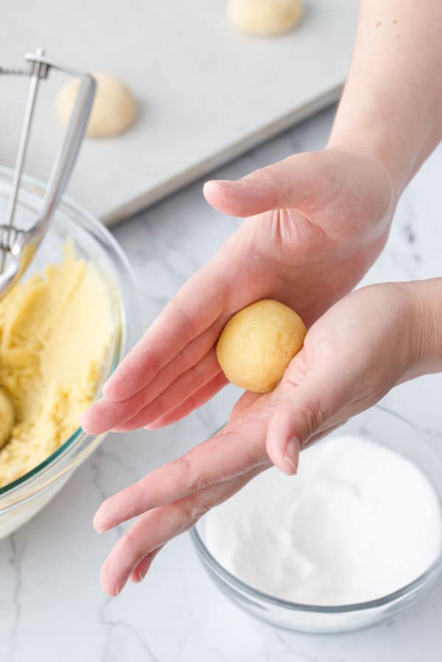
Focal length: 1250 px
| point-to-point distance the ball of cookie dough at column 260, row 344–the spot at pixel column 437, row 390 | 6.0 in |
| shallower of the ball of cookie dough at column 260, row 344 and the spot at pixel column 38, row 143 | the ball of cookie dough at column 260, row 344 |
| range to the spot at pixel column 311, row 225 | 20.7 in |
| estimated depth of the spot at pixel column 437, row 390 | 25.0 in |
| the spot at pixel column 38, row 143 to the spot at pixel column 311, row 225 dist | 10.8 in |
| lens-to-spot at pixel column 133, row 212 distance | 28.2 in |
